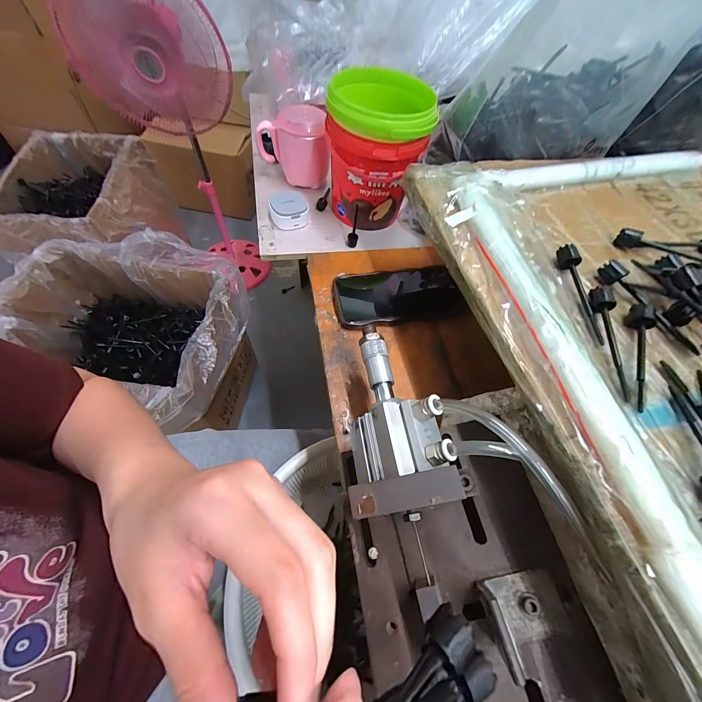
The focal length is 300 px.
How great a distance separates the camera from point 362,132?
1.113 ft

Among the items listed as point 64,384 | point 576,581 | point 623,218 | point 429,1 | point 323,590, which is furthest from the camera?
point 429,1

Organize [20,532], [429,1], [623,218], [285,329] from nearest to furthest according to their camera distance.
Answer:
[20,532] < [623,218] < [429,1] < [285,329]

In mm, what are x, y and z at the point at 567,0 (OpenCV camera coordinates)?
(254, -411, 351)

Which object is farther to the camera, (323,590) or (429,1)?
(429,1)

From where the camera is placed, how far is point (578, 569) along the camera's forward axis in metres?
0.216

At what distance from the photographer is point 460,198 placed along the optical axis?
27.0 centimetres

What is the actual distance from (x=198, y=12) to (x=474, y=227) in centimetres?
83.4

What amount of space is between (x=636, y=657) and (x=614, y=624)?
1.8 cm

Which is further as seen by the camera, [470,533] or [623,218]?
[623,218]

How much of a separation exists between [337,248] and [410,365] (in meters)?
0.211

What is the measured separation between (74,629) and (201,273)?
0.674m

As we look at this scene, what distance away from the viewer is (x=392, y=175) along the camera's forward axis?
0.383m

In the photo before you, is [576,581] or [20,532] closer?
[20,532]

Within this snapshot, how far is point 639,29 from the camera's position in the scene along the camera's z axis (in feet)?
1.210

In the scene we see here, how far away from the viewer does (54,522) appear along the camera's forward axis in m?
0.197

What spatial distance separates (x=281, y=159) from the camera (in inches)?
18.59

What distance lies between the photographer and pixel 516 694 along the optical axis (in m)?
0.185

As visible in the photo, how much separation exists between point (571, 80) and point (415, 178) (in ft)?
0.877

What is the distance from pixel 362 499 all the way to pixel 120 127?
5.443 ft

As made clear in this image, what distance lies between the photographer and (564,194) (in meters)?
0.302

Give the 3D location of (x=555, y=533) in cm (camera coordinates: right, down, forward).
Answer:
(15.6, 14.0, 22.8)

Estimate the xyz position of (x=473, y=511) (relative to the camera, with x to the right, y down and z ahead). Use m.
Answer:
(0.094, 0.124, 0.231)
